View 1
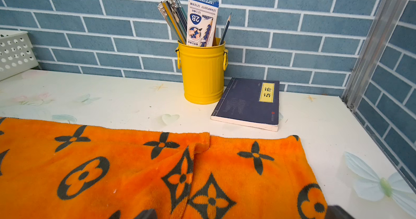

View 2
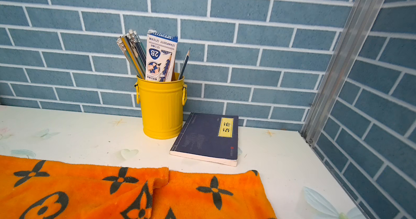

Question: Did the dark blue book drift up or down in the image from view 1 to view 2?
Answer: down

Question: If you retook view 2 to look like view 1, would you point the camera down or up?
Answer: down

